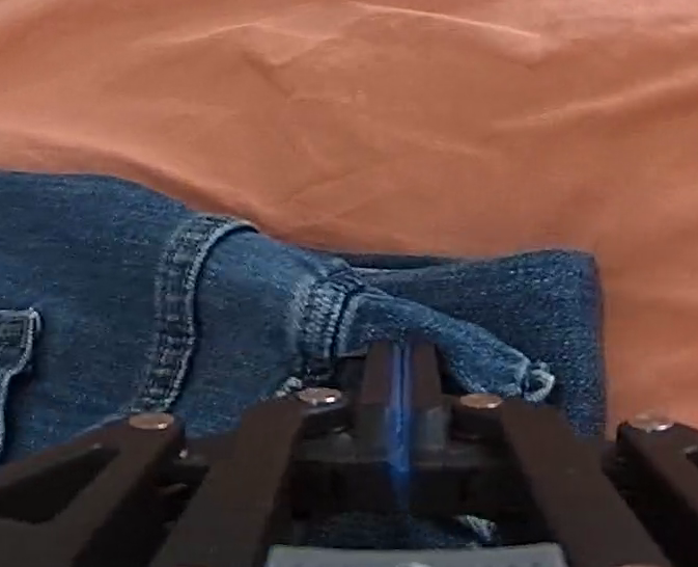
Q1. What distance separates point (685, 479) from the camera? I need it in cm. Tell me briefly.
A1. Roughly 7.4 cm.

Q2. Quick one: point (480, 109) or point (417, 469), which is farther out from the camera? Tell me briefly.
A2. Point (480, 109), by depth.

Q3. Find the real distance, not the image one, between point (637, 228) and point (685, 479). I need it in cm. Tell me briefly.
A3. I'd say 9.0 cm.

